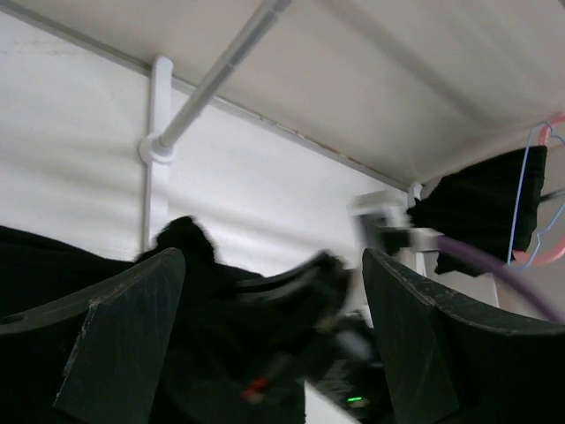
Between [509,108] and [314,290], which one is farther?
[509,108]

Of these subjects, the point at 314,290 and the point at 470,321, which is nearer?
the point at 470,321

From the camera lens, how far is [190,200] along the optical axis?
1.956 ft

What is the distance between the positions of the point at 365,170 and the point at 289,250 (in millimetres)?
369

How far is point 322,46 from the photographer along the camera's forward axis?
603 millimetres

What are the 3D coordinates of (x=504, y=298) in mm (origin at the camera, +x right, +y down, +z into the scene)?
(554, 205, 864)

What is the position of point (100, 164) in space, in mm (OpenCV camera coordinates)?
(-282, -80, 523)

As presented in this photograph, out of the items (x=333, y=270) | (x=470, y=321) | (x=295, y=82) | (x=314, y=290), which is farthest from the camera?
(x=295, y=82)

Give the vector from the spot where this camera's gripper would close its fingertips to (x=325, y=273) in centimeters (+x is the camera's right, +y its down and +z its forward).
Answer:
(3.2, 2.0, 7.5)

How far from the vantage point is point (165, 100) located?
608 mm

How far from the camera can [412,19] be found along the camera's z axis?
556 millimetres

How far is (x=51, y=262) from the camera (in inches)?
17.35

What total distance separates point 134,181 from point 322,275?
42.9cm

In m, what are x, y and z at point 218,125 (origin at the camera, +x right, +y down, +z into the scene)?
(-0.131, -0.180, 0.681)

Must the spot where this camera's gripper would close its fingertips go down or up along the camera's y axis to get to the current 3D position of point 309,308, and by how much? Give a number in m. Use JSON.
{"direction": "down", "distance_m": 0.036}

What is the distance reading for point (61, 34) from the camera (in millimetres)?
548

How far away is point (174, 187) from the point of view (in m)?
0.59

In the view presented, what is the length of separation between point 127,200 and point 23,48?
10.58 inches

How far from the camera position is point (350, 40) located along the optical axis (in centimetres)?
59.0

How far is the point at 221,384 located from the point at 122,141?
461mm

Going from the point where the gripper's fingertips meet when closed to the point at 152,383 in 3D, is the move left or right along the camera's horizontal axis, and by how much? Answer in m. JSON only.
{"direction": "left", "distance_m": 0.038}

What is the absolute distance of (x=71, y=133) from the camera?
51.2 cm

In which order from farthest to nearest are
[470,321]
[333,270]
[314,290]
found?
[333,270]
[314,290]
[470,321]

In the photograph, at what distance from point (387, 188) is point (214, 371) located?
0.83 meters

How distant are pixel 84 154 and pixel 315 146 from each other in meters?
0.50

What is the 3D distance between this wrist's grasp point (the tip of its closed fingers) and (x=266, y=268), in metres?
0.51

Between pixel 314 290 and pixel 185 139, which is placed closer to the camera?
pixel 314 290
